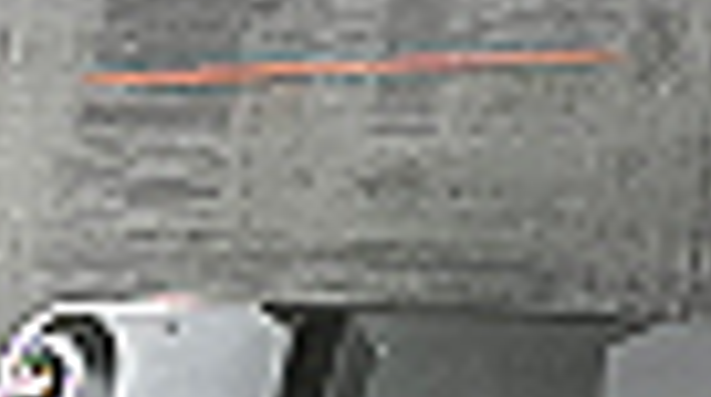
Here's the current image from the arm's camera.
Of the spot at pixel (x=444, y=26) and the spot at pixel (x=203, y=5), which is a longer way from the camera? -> The farther one is the spot at pixel (x=203, y=5).
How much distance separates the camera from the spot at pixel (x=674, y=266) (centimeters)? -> I'd estimate 70 cm.
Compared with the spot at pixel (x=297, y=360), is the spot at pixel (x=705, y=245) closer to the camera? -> no
